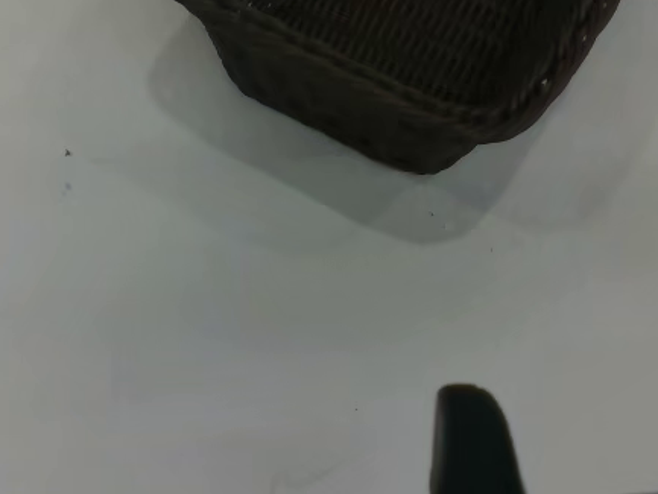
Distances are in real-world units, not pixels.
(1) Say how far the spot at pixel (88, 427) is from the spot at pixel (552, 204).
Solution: roughly 10.1 in
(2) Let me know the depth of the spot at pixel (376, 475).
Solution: roughly 16.6 in
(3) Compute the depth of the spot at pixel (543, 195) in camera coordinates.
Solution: roughly 19.3 in
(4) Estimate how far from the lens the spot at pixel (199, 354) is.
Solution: roughly 17.4 in
